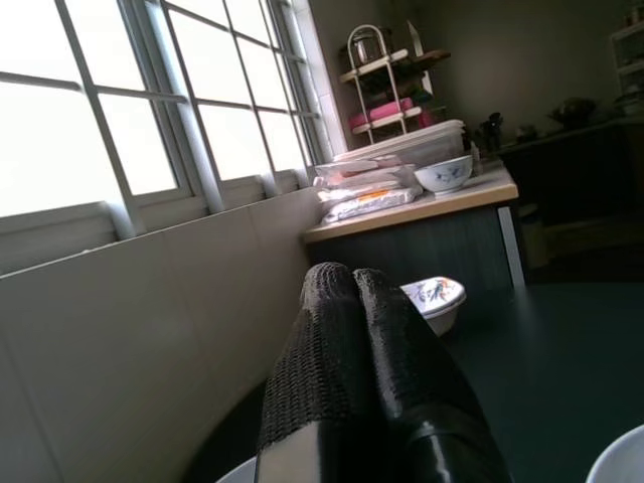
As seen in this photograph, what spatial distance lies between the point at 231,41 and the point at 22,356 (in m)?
0.771

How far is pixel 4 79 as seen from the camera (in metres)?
0.430

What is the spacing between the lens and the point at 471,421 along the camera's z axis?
0.062 metres

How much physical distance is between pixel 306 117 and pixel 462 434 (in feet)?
4.046

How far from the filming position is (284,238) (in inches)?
30.66

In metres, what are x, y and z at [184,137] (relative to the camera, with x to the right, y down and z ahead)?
(-0.245, -0.182, 0.712)

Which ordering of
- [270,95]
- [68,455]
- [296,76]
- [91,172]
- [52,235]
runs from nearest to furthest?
[68,455] < [52,235] < [91,172] < [270,95] < [296,76]

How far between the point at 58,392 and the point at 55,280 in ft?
0.317

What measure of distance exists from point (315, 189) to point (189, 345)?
1.708 feet

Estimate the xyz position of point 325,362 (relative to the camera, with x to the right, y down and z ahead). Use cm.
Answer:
(0.0, 1.8, 6.2)

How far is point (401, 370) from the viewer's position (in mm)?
63

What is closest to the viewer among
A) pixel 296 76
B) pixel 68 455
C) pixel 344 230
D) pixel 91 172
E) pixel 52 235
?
pixel 68 455

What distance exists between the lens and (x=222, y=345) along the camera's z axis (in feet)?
1.811

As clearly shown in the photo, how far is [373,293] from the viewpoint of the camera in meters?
0.078

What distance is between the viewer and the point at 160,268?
47.9cm

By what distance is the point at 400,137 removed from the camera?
104.0 cm

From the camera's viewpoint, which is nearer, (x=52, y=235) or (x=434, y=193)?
(x=52, y=235)

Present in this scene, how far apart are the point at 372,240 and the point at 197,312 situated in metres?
0.385

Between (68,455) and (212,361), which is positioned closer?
(68,455)

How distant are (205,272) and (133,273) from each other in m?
0.118

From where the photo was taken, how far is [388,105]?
1.265 metres

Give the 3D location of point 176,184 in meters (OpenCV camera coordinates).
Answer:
(-0.251, -0.096, 0.690)

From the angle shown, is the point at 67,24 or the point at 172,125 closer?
the point at 67,24
